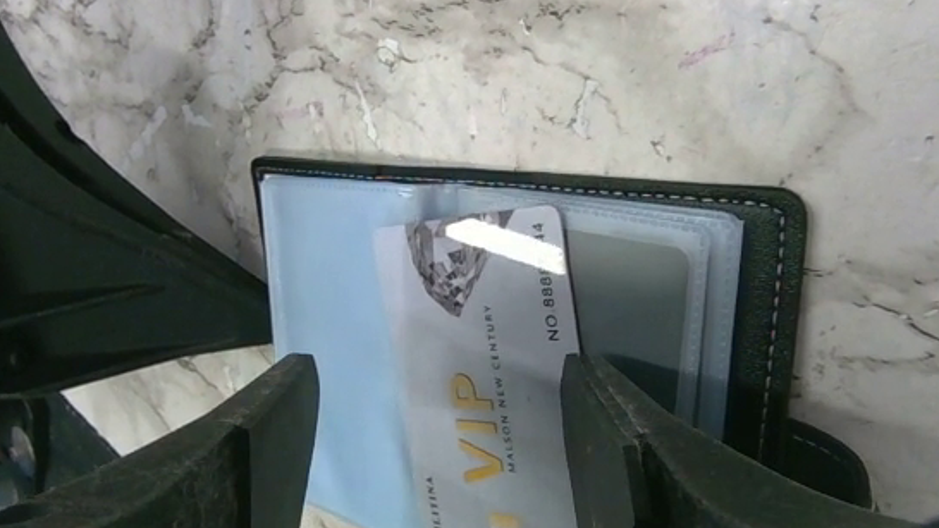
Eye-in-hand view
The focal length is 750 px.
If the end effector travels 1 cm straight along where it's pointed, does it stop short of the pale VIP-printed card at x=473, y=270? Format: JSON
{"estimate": true}
